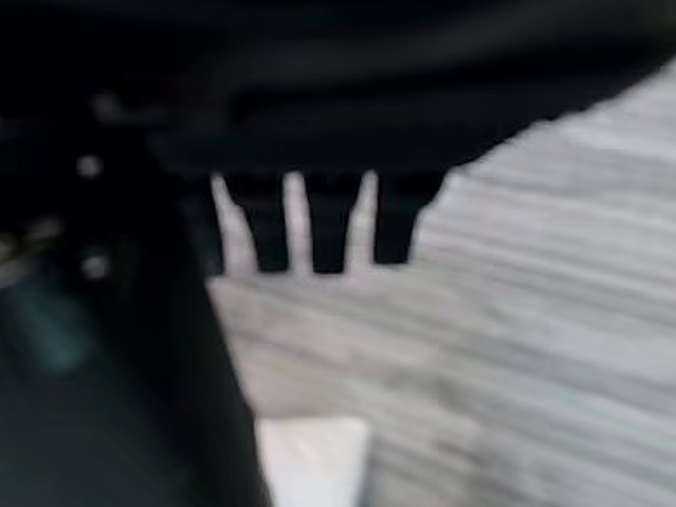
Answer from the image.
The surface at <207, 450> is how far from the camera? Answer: around 3.5 inches
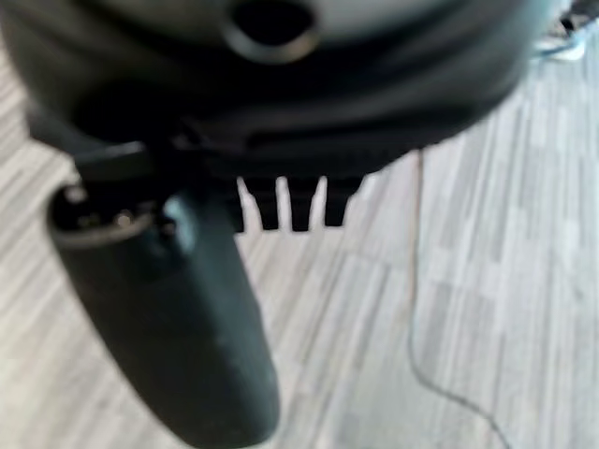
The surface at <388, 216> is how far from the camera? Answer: around 28.7 inches
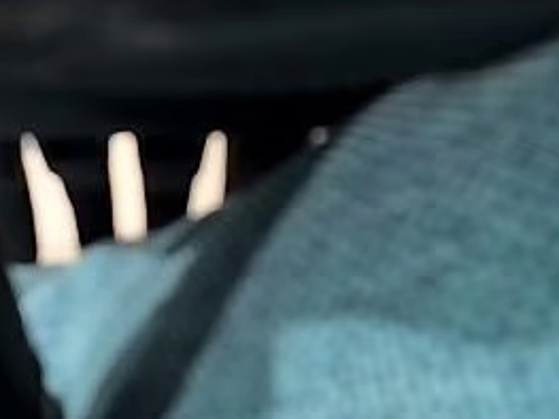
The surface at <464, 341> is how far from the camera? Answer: around 2.9 inches
